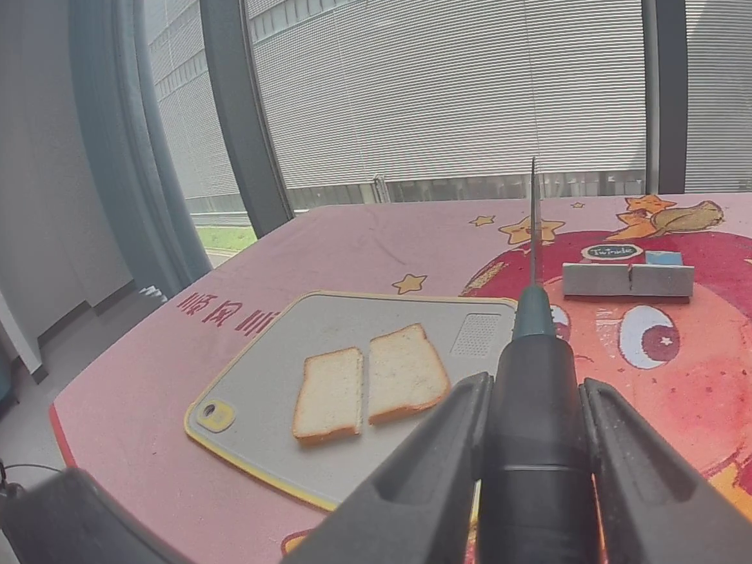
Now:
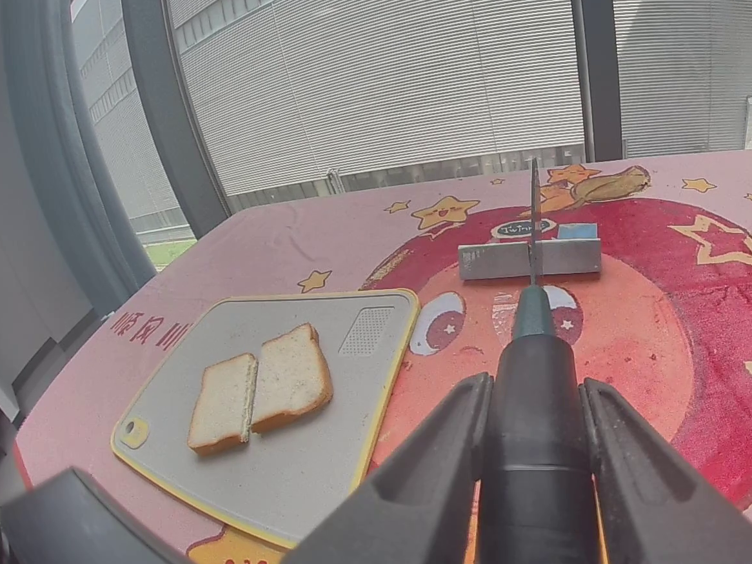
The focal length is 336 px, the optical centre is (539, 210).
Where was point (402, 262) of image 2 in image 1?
[499, 273]
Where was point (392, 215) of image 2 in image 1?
[478, 228]
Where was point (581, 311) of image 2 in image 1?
[677, 330]
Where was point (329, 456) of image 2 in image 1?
hidden
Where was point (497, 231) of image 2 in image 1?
[587, 253]
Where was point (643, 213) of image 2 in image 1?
[721, 246]
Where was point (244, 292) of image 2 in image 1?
[333, 287]
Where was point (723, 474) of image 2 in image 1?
out of view
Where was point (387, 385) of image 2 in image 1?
hidden
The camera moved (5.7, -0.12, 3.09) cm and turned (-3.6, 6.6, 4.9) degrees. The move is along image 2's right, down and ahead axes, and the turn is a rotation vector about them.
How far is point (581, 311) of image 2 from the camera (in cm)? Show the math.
Match in image 1: (677, 330)
Lens distortion: too large to triangulate
Depth ~ 22.8 cm
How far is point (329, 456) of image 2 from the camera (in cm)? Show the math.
Match in image 1: hidden, so can't triangulate
Depth ~ 13.8 cm
